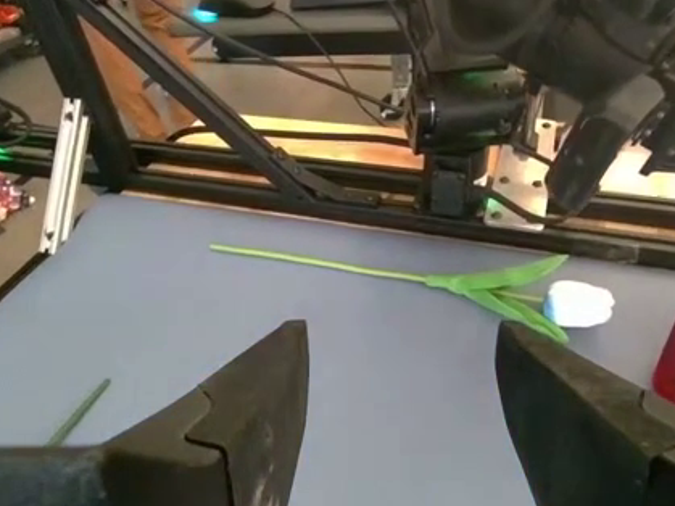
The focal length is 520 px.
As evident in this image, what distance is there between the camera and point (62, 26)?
1.538 feet

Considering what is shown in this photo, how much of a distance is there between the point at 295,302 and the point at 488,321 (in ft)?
0.51

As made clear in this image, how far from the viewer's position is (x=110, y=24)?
451mm

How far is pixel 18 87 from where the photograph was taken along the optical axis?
297.2 centimetres

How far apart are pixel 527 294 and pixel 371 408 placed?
0.15m

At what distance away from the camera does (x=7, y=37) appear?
331.1cm

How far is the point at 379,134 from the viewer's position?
60.5 cm

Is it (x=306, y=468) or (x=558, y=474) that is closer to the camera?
(x=558, y=474)

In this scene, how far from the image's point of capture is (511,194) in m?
0.47

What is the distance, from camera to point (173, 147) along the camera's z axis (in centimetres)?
60.5

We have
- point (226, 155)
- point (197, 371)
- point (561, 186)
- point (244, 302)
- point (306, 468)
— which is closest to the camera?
point (561, 186)

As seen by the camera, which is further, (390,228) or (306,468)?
(390,228)

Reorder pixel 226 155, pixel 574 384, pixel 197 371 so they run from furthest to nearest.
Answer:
pixel 226 155, pixel 197 371, pixel 574 384

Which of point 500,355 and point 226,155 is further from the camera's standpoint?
point 226,155

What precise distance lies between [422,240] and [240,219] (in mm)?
181

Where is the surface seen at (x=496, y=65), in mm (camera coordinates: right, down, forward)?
(118, -138, 380)

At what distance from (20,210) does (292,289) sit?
2194mm

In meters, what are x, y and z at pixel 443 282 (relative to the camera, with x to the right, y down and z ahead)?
(0.085, 0.024, 0.414)

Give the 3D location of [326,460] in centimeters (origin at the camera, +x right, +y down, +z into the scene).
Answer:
(-0.7, 12.9, 32.3)

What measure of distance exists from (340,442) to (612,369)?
19.0 cm

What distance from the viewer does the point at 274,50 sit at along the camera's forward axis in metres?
0.78

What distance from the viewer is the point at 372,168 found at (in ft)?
1.74

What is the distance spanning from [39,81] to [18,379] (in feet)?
10.31
